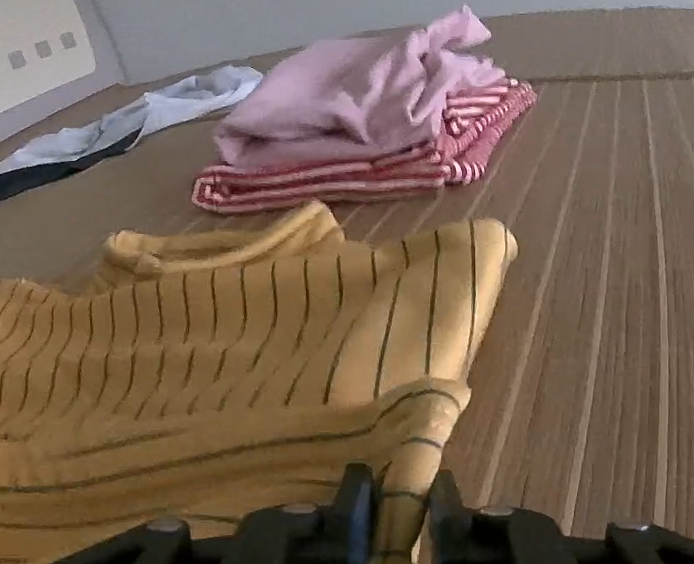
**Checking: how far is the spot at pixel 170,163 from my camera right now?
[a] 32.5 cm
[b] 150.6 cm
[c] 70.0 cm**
[c] 70.0 cm

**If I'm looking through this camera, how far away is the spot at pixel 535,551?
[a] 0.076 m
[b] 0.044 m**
[a] 0.076 m

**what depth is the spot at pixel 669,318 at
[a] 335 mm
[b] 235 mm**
[b] 235 mm

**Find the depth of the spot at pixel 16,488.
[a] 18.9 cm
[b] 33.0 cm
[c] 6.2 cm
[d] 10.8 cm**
[a] 18.9 cm

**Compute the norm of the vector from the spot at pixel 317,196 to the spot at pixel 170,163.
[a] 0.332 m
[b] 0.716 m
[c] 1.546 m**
[a] 0.332 m

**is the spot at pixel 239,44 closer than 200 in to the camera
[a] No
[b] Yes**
[b] Yes

